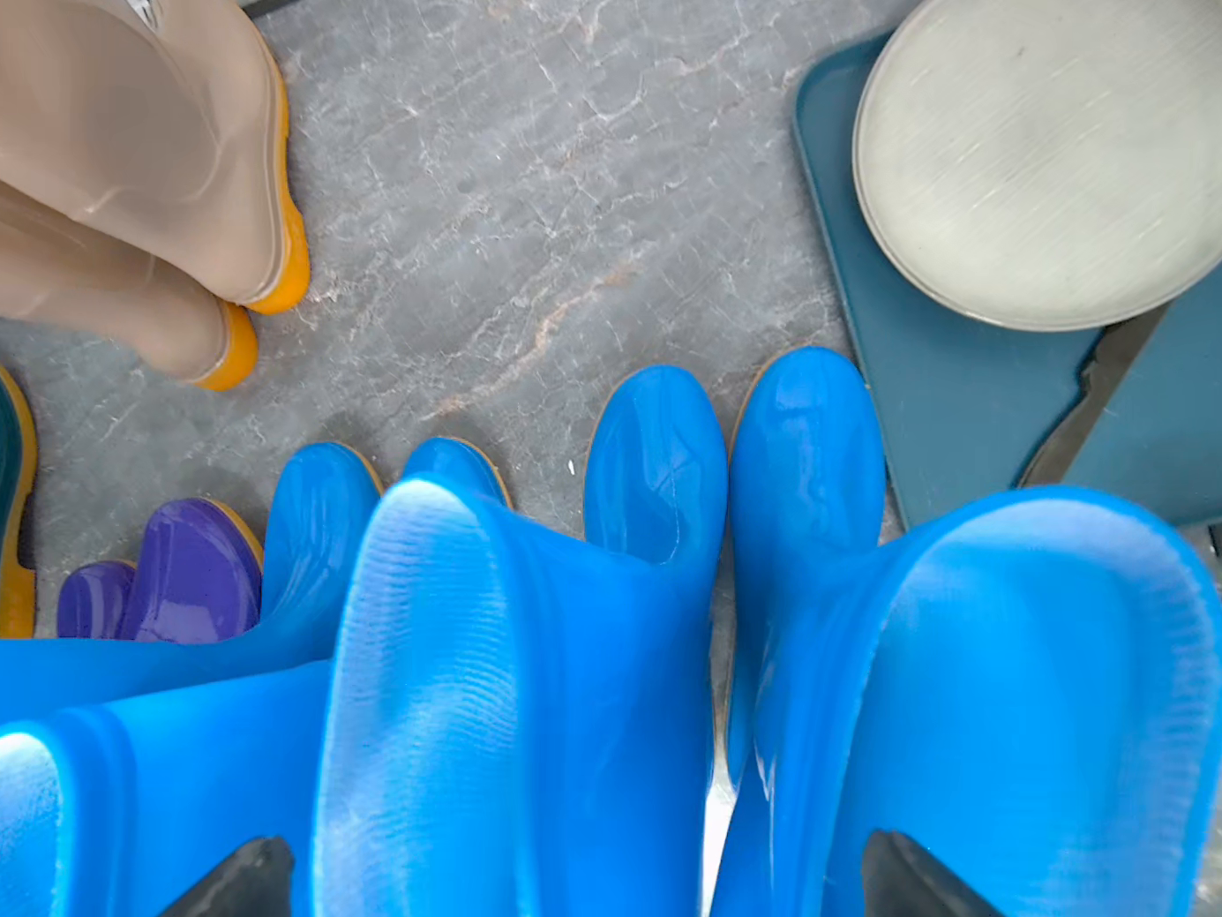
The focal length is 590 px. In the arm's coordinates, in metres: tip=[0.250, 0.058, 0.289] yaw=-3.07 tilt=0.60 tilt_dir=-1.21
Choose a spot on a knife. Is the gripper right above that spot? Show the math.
Knife: at (1121, 340)
Going straight down, the gripper lands at: (665, 666)
Gap right in the picture ≈ 0.254 m
Gap up in the picture ≈ 0.176 m
Picture right, in the arm's axes = (cos(yaw), sin(yaw)) = (cos(-3.07), sin(-3.07)) = (-0.997, -0.072)
Picture up, in the arm's axes = (-sin(yaw), cos(yaw)) = (0.072, -0.997)
Move = gap right × picture right + gap up × picture up = 0.254 × (-0.997, -0.072) + 0.176 × (0.072, -0.997) = (-0.241, -0.194) m
Target = tip + move = (0.250, 0.058) + (-0.241, -0.194) = (0.009, -0.136) m
Length of the move = √((-0.241)² + (-0.194)²) = 0.309 m
Lined up (within 0.02 m)? 0.309 ≥ 0.02, so no
